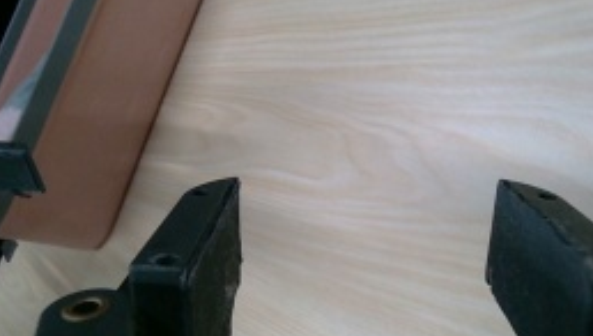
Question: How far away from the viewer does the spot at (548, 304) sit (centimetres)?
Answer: It's 7.7 centimetres away.

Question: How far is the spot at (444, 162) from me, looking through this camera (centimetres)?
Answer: Roughly 19.6 centimetres from the viewpoint.

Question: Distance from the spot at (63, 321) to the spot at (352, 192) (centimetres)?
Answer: About 17.2 centimetres, straight-line.

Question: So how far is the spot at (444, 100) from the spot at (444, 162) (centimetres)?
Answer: They're about 2.8 centimetres apart.

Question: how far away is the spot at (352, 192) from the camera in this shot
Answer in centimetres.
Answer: 22.6 centimetres from the camera.

